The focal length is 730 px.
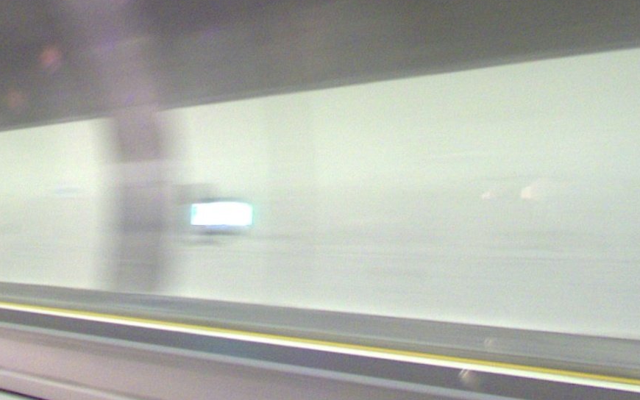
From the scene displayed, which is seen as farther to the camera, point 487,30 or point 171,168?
point 171,168

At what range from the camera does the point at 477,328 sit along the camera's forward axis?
894cm

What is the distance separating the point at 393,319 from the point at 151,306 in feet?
11.1

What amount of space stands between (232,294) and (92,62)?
14.8 ft

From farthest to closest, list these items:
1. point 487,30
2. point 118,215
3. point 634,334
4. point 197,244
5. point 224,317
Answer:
point 118,215 → point 197,244 → point 224,317 → point 487,30 → point 634,334

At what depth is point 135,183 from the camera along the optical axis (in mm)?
12238

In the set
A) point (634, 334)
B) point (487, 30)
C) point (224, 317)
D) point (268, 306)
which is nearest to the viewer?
point (634, 334)

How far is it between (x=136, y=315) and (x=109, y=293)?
6.71 feet

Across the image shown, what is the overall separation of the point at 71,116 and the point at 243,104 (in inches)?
148

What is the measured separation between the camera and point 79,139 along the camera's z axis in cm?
1273

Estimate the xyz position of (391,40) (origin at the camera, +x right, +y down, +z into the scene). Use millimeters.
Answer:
(845, -1937, 9536)

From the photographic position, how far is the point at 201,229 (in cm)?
1145

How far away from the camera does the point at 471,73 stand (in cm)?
925

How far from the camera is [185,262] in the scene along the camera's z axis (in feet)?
37.7

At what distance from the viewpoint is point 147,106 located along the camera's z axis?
11758mm

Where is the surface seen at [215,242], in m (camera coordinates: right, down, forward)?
(-1.61, 0.64, 11.29)

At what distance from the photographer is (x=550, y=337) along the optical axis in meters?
8.50

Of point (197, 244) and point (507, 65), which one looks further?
point (197, 244)

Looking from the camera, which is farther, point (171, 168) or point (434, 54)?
point (171, 168)

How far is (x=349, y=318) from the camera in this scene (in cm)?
955

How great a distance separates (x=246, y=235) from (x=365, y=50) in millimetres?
3193

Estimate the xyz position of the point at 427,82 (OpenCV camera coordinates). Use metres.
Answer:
(1.27, -1.41, 9.52)

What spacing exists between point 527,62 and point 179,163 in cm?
539
